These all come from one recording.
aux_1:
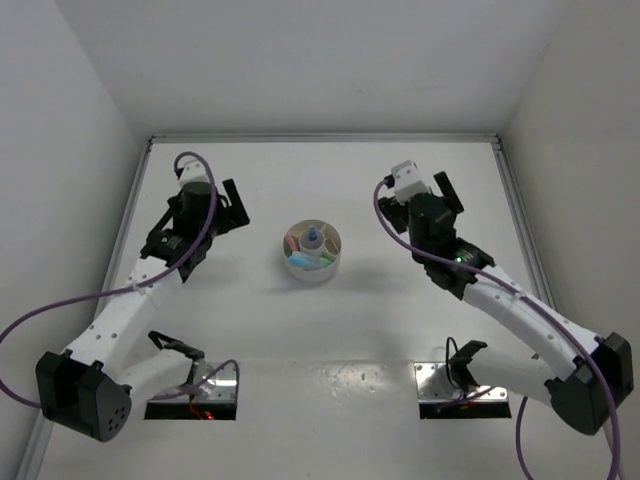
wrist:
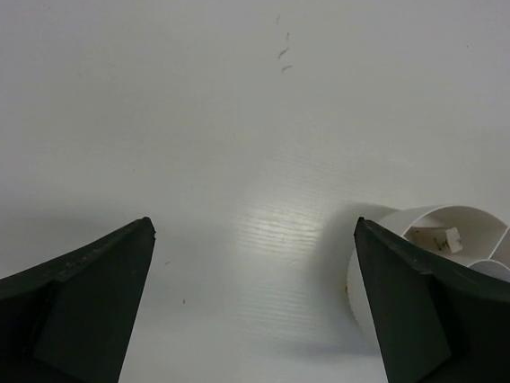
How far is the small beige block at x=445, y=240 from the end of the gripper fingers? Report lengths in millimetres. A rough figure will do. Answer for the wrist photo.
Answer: 221 millimetres
